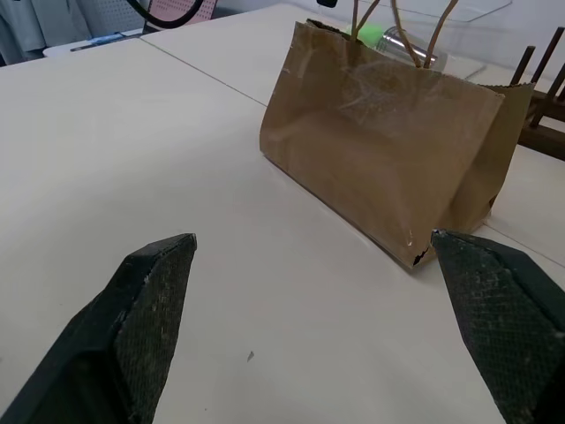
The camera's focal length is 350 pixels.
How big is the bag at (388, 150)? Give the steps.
Physical size ≈ 21.0 cm
Edges: (267, 111), (500, 186)
Size in the image = sqrt((500 - 267)^2 + (186 - 111)^2) = 245 px
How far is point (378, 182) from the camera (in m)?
0.26
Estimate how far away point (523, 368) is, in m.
0.07
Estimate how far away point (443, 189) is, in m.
0.23
